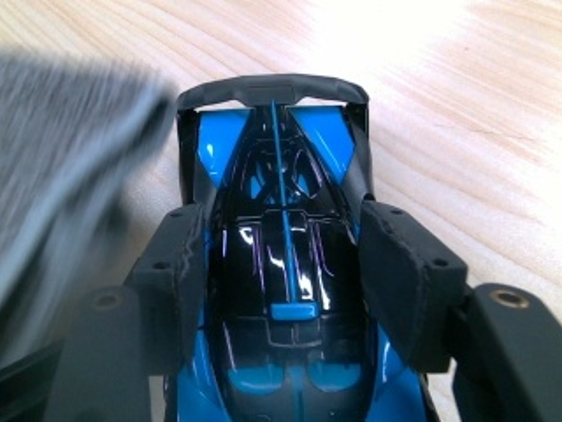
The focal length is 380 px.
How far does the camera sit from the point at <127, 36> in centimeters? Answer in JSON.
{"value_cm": 20.7}
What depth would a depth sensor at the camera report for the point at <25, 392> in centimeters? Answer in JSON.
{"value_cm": 5.4}
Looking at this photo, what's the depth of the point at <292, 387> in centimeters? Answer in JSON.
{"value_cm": 8.2}
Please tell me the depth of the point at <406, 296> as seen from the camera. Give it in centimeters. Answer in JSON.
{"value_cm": 7.6}
